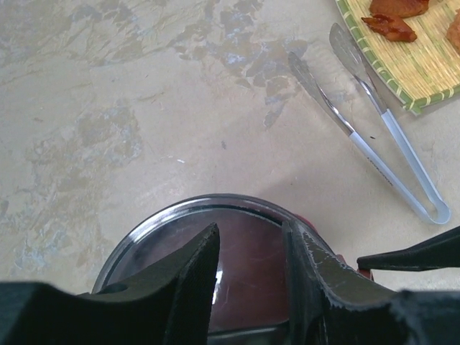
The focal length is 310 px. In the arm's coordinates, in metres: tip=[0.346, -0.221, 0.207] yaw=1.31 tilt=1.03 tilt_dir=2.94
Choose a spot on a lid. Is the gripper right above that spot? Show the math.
Lid: pixel (249, 295)
Going straight down, the gripper lands at: (259, 226)
Gap right in the image ≈ -0.005 m
Gap up in the image ≈ -0.033 m
Image right, in the arm's axes = (cos(yaw), sin(yaw)) = (cos(1.31), sin(1.31)) = (0.258, 0.966)
Image up, in the arm's axes = (-sin(yaw), cos(yaw)) = (-0.966, 0.258)
Move = gap right × image right + gap up × image up = -0.005 × (0.258, 0.966) + (-0.033) × (-0.966, 0.258) = (0.031, -0.013) m
Target = tip + move = (0.346, -0.221) + (0.031, -0.013) = (0.377, -0.234) m
Length of the move = √(0.031² + (-0.013)²) = 0.034 m
Lined up (within 0.02 m)? 0.034 ≥ 0.02, so no
